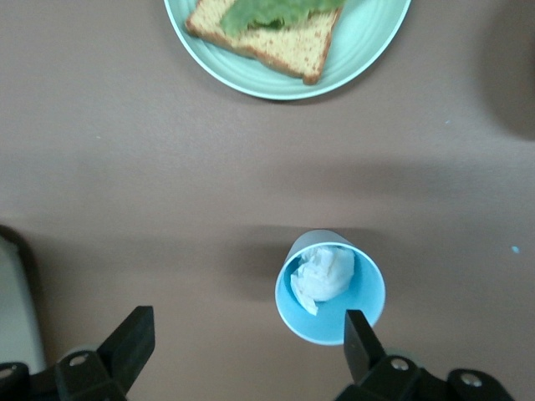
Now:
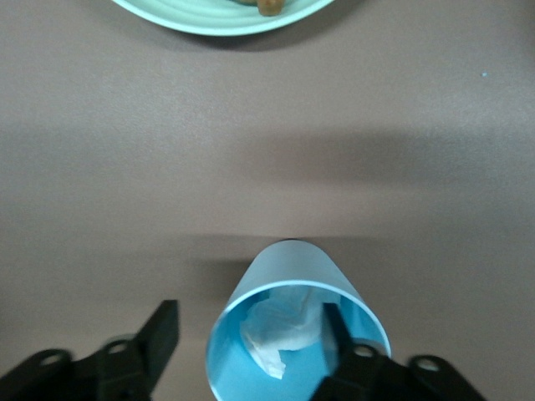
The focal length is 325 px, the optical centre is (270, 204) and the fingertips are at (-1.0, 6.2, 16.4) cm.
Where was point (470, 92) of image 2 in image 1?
[438, 132]
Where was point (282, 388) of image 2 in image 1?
[317, 320]
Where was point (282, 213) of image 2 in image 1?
[314, 211]
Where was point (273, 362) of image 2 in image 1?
[311, 305]
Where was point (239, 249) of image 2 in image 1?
[283, 235]
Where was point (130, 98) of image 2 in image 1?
[215, 133]
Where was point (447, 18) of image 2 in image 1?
[422, 86]
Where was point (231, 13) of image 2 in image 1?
[285, 83]
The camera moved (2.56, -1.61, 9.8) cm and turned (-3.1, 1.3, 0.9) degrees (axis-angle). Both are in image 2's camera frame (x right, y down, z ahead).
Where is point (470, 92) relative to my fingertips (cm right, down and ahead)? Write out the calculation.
Same point in image 1: (438, 132)
Lens distortion: small
With the camera's turn undone = (438, 132) rotated by (3.1, -1.3, -0.9) degrees = (430, 112)
Disparity in x = 430 - 470 = -40 px
Pixels from centre = 430 - 270 = 160 px
Depth = (focal length * move right - pixels from centre * move ahead) / disparity = (325 * 2.56 - 160 * 9.8) / (-40) = (832 - 1568) / (-40) = -736 / (-40) = 18.4 cm
Right of the camera ~ 11.5 cm
Down from the camera ~ -6.4 cm
From the fingertips = (right, down, depth) - fingertips = (11.5, -6.4, 18.4) - (-1.0, 6.2, 16.4) = (12.5, -12.6, 2.0) cm
Is that point where the fingertips would close? no
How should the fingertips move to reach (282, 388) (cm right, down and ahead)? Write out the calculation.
Same point in image 1: (317, 320)
Lens distortion: small
With the camera's turn undone = (317, 320) rotated by (3.1, -1.3, -0.9) degrees = (310, 300)
Disparity in y = 300 - 388 = -88 px
Pixels from centre = 300 - 204 = 96 px
Depth = (focal length * move down - pixels from centre * move ahead) / disparity = (325 * (-1.61) - 96 * 9.8) / (-88) = (-523.25 - 940.8) / (-88) = -1464.05 / (-88) = 16.6 cm
Right of the camera = (x - centre x) * depth / focal length = (282 - 270) * 16.6 / 325 = 0.6 cm
Down from the camera = (y - centre y) * depth / focal length = (388 - 204) * 16.6 / 325 = 9.4 cm
From the fingertips = (right, down, depth) - fingertips = (0.6, 9.4, 16.6) - (-1.0, 6.2, 16.4) = (1.6, 3.2, 0.2) cm
Is that point where the fingertips would close? no
